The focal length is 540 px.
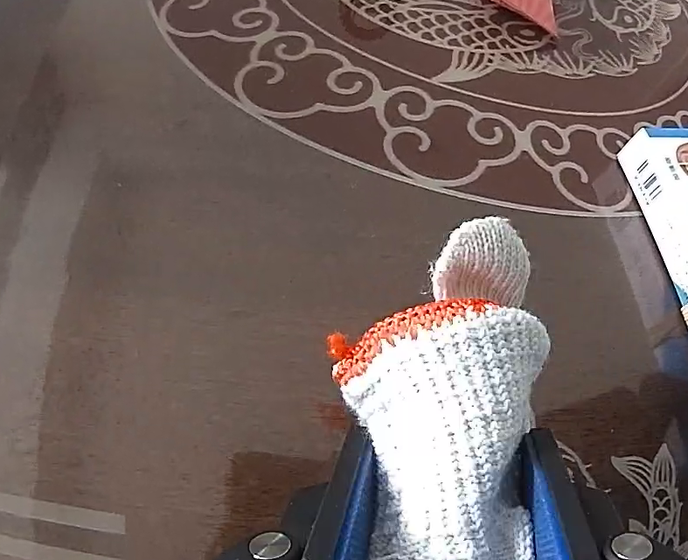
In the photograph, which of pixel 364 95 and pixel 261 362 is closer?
pixel 261 362

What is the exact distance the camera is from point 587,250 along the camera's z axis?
18.4cm

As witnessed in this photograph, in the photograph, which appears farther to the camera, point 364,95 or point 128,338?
point 364,95

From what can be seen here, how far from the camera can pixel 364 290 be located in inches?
6.73

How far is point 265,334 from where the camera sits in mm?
163

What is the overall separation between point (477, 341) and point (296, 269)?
0.08 m

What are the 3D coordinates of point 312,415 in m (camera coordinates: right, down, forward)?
(-0.010, 0.039, 0.155)

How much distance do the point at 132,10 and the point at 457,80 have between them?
151 mm

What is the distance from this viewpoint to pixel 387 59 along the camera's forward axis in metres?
0.21

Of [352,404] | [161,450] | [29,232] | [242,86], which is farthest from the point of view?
[242,86]

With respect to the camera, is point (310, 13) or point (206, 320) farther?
point (310, 13)

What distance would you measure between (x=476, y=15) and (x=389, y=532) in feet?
0.73

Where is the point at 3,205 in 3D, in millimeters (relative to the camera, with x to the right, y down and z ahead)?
(-130, -29, 172)

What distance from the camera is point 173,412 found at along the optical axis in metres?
0.15

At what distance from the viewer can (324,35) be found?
0.21 m

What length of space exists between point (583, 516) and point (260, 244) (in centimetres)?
12.7

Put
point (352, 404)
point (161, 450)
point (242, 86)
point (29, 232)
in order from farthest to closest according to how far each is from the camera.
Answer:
point (242, 86) > point (29, 232) > point (161, 450) > point (352, 404)

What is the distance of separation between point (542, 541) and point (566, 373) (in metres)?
0.09

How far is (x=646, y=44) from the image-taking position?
9.40 inches

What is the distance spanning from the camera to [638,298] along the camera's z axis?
0.585ft

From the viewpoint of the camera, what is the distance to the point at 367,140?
193 mm

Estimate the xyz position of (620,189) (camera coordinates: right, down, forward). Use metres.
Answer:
(0.111, -0.038, 0.196)
